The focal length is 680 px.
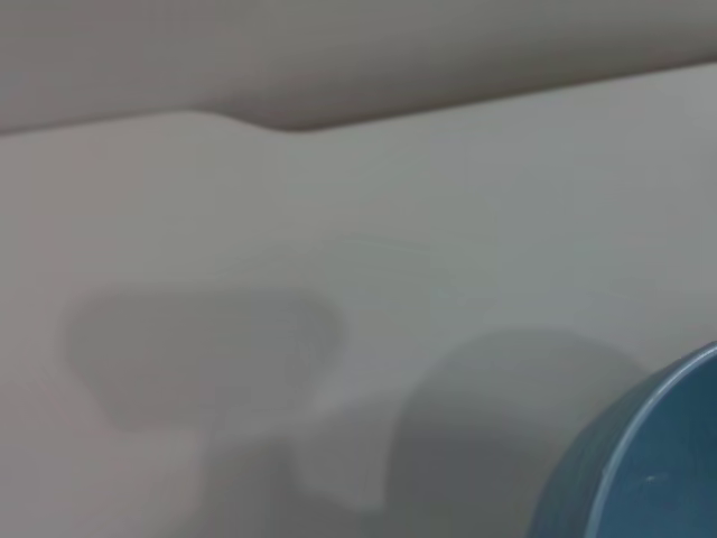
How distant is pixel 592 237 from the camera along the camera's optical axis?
0.33 metres

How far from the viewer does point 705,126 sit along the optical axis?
386mm

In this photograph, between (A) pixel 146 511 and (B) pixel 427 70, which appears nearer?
(A) pixel 146 511

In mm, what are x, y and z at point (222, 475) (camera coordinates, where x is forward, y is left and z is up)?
(243, 45, -72)

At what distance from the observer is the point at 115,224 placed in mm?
281

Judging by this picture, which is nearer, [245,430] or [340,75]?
[245,430]

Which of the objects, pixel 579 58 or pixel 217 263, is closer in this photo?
pixel 217 263

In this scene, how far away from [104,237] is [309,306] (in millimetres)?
87

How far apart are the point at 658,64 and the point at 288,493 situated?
0.35 m

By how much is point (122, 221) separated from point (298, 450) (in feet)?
0.39

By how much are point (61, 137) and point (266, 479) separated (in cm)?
17.0

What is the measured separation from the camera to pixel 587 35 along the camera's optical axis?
37.7 centimetres

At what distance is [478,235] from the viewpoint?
316 mm

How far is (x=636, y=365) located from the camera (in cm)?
30.0

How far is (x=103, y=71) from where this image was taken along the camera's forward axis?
11.03 inches

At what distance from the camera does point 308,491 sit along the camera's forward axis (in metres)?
0.25

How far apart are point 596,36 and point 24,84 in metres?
0.29

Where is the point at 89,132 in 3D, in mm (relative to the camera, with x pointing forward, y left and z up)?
(300, 114, 61)

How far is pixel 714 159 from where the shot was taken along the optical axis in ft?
1.23

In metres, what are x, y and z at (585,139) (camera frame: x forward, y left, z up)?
(0.361, -0.123, 0.070)

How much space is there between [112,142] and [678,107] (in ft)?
1.00
